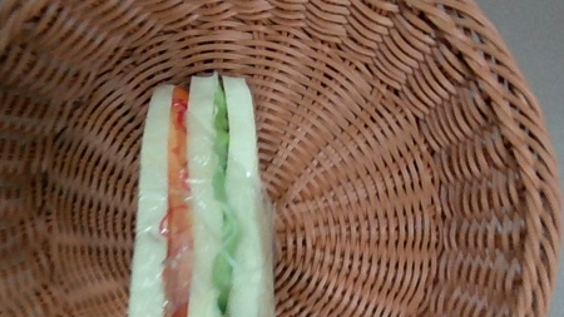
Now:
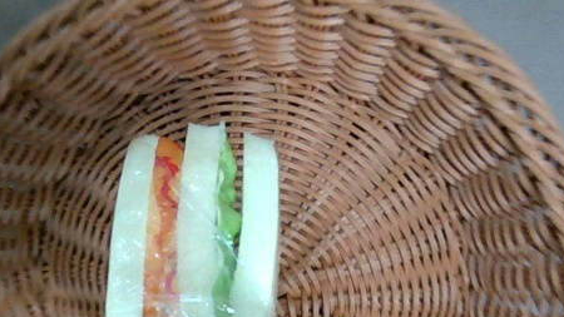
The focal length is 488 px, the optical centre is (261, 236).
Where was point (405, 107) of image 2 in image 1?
[372, 45]
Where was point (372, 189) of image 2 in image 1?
[347, 126]
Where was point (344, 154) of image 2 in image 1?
[319, 94]
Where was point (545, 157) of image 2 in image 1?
[498, 78]
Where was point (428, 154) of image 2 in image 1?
[397, 91]
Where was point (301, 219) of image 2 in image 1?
[282, 156]
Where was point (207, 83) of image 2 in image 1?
[190, 34]
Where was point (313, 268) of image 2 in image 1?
[295, 202]
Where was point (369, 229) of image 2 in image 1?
[344, 163]
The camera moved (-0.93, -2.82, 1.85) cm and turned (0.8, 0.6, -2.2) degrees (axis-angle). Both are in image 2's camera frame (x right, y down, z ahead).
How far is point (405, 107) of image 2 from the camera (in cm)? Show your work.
In image 1: (372, 45)
Lens distortion: small
Without the rotation = (372, 45) rotated by (-0.8, -0.6, 2.2) degrees = (373, 58)
Shift in y = 58 - 107 = -49 px
Pixels from centre = 58 - 236 = -178 px
Depth = (focal length * move down - pixels from centre * move ahead) / shift = (488 * (-2.82) - (-178) * 1.85) / (-49) = (-1376.16 - (-329.3)) / (-49) = -1046.86 / (-49) = 21.4 cm
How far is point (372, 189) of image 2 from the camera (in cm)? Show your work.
In image 1: (347, 126)
Lens distortion: small
Without the rotation = (347, 126) rotated by (-0.8, -0.6, 2.2) degrees = (345, 137)
Shift in y = 137 - 189 = -52 px
Pixels from centre = 137 - 236 = -99 px
Depth = (focal length * move down - pixels from centre * move ahead) / shift = (488 * (-2.82) - (-99) * 1.85) / (-52) = (-1376.16 - (-183.15)) / (-52) = -1193.01 / (-52) = 22.9 cm
